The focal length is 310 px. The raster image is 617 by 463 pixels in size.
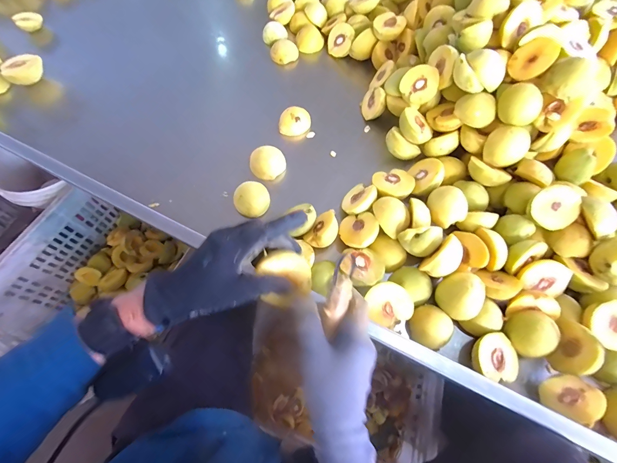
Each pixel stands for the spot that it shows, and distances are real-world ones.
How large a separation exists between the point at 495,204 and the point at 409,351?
0.980 ft

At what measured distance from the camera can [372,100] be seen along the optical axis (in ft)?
1.999

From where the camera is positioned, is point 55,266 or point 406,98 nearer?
point 406,98

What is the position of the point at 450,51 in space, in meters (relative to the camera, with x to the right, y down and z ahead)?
(0.229, -0.291, 0.504)

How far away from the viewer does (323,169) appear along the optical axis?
646 millimetres

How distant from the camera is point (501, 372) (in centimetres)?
39.9

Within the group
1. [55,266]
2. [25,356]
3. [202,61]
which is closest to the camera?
[25,356]

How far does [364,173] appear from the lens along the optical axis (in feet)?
2.101

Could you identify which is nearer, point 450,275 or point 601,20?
point 450,275

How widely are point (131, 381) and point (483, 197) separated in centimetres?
53.0

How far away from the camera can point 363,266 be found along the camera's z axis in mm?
452

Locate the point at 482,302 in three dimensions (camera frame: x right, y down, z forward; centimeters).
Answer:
(23.5, 9.5, 42.0)

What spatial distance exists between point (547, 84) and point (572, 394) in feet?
1.430

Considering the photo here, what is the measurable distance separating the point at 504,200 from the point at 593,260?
0.459 ft

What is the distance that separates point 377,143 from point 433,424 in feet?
1.662

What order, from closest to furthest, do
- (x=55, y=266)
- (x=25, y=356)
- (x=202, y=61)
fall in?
(x=25, y=356) → (x=55, y=266) → (x=202, y=61)

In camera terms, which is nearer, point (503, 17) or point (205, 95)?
point (503, 17)

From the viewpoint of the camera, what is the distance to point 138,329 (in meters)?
0.311

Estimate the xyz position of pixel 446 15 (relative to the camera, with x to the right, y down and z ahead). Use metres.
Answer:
(0.258, -0.402, 0.581)

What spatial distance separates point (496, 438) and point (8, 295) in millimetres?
928

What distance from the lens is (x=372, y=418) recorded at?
0.590m

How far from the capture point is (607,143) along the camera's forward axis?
1.694ft

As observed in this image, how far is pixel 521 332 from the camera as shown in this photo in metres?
0.414
